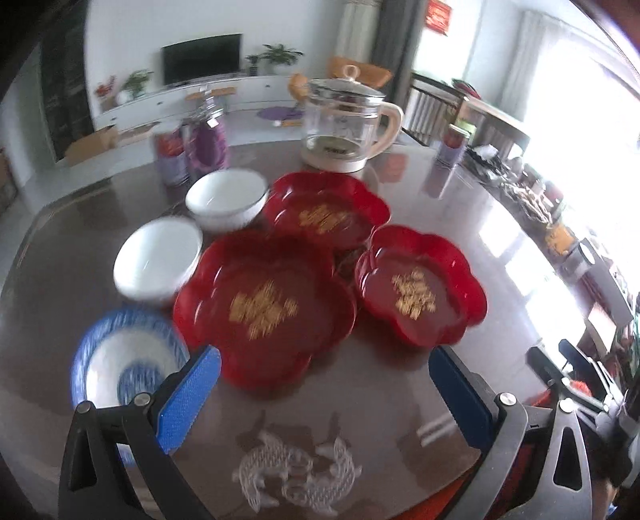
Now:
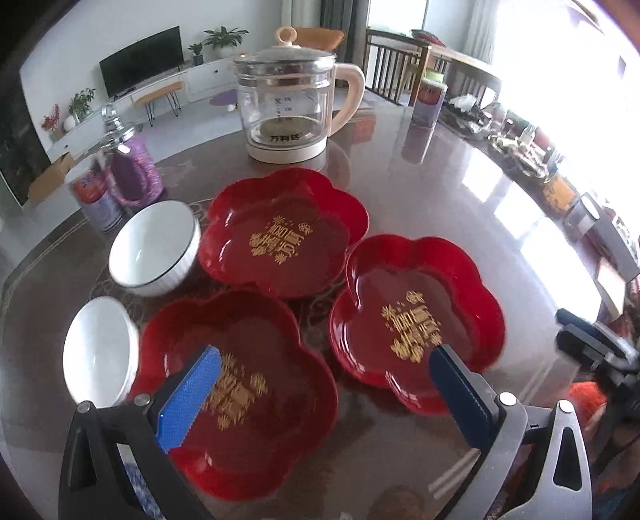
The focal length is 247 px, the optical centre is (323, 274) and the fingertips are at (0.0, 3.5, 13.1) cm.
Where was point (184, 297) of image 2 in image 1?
[248, 231]
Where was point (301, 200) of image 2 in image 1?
[341, 197]
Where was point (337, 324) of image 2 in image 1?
[360, 273]
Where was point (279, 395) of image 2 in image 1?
[305, 317]
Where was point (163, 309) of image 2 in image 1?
[227, 237]
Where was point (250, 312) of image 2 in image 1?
[295, 254]
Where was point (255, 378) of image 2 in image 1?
[288, 302]
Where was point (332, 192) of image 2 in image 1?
[366, 194]
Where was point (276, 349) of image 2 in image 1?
[310, 282]
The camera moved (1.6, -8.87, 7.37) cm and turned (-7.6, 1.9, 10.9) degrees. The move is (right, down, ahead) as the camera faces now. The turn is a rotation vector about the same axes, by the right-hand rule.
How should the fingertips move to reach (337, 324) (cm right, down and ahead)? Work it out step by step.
In image 1: (360, 273)
Lens distortion: small
Without the rotation = (360, 273) rotated by (7.6, -1.9, -10.9) degrees = (348, 234)
Disparity in y = 234 - 324 = -90 px
Pixels from centre = 234 - 274 = -40 px
Depth = (focal length · move down - pixels from centre · move ahead) / disparity = (247 · (-8.87) - (-40) · 7.37) / (-90) = (-2190.89 - (-294.8)) / (-90) = -1896.09 / (-90) = 21.1 cm
Right of the camera = (x - centre x) · depth / focal length = (337 - 323) · 21.1 / 247 = 1.2 cm
Down from the camera = (y - centre y) · depth / focal length = (324 - 274) · 21.1 / 247 = 4.3 cm
From the fingertips = (right, down, depth) - fingertips = (1.2, 4.3, 21.1) - (0.0, 3.5, 13.1) = (1.2, 0.8, 8.0) cm
Would the fingertips close on that exact spot? no
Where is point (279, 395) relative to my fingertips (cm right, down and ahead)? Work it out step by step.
In image 1: (305, 317)
Lens distortion: too large to triangulate
Depth by eye ≈ 19.2 cm
Right of the camera ≈ -3.8 cm
Down from the camera ≈ 10.4 cm
From the fingertips = (right, down, depth) - fingertips = (-3.8, 10.4, 19.2) - (0.0, 3.5, 13.1) = (-3.8, 6.9, 6.1) cm
Would the fingertips close on that exact spot? no
